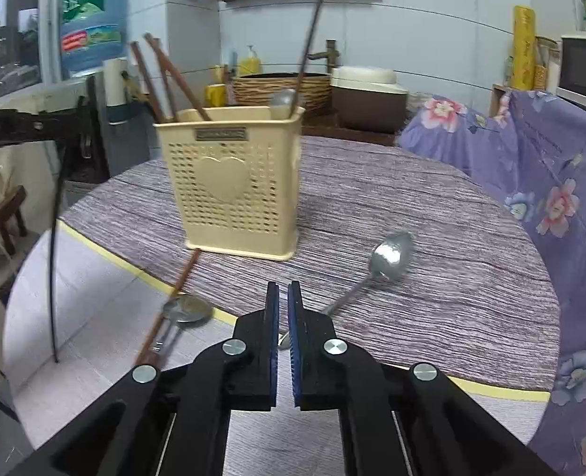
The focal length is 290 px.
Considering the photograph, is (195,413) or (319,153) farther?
(319,153)

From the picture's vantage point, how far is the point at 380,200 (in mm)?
432

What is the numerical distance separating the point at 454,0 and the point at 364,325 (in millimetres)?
1339

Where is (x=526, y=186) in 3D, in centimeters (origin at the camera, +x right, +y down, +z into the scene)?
(73.6, -14.3, 68.1)

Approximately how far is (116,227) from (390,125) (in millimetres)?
742

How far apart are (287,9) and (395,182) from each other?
104.6cm

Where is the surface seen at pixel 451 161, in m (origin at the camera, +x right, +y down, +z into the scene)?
(0.444, -0.205, 0.702)

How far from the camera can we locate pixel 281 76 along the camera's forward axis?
107.6 centimetres

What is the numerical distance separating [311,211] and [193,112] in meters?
0.208

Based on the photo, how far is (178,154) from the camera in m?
0.265

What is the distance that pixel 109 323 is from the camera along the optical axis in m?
0.238

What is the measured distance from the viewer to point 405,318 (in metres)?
0.249

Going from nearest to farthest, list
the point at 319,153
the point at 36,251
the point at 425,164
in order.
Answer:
the point at 36,251
the point at 425,164
the point at 319,153

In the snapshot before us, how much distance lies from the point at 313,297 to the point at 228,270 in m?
0.098

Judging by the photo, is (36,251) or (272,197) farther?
(36,251)

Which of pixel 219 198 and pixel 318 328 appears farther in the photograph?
pixel 219 198

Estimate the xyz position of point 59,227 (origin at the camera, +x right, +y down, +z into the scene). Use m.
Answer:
(-0.394, -0.009, 0.373)

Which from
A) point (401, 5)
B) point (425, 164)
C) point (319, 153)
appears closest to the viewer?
point (425, 164)

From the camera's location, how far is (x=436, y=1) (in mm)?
795

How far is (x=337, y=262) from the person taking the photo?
12.59 inches

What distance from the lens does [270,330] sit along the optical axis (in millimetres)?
92

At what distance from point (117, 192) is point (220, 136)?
0.347 metres

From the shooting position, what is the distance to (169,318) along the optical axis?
9.31 inches
